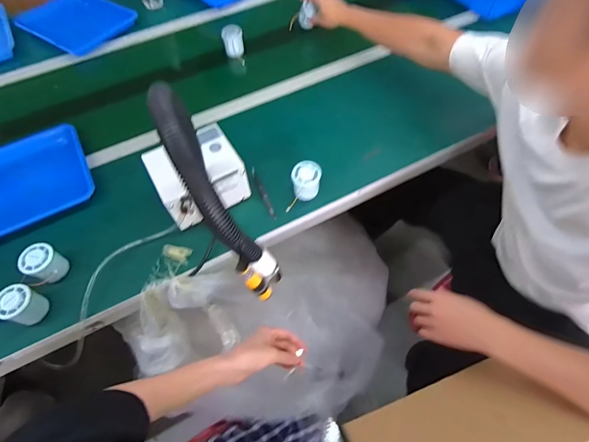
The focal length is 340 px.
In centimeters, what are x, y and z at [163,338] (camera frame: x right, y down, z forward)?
(-25.0, 22.4, 63.9)

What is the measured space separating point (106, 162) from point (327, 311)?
677 millimetres

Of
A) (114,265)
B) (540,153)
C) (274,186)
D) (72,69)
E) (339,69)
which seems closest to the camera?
(540,153)

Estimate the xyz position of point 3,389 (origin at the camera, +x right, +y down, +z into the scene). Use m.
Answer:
(-0.966, 0.558, 1.108)

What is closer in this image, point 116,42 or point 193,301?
point 193,301

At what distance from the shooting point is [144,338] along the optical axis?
62.0 centimetres

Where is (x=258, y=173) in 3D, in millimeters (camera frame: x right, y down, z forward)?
(-77, -102, 714)

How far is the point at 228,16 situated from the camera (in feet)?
3.638

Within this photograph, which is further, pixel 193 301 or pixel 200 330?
pixel 200 330

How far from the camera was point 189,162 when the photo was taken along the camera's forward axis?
33.4 centimetres

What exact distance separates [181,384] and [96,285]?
28.1 centimetres

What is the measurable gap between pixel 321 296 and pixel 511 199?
1.624 feet

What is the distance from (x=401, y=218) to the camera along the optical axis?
115.8 centimetres

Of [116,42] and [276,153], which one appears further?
[116,42]

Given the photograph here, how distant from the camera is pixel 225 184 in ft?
2.079

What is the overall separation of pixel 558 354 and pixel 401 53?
2.223 feet

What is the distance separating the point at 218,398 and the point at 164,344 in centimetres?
69.1

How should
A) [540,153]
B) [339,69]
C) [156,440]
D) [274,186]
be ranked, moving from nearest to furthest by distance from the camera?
[540,153] → [274,186] → [339,69] → [156,440]

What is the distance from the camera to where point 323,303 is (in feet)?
2.964

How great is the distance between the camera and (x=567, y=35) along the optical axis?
0.387m

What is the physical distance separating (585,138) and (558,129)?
0.052 metres

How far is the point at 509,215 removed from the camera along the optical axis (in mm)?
701

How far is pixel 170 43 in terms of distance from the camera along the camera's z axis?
1206mm
